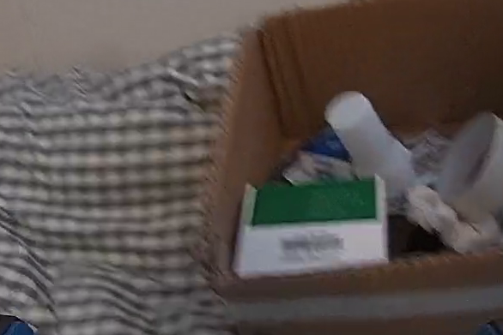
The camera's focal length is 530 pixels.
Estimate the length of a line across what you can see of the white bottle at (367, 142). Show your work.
Real span ≈ 8.3 cm
Edges: (333, 98), (405, 191)
Span in the image = √((405 − 333)² + (191 − 98)²) = 118 px
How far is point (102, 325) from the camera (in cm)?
35.2
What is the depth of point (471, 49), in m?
0.38
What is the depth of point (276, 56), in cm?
40.6
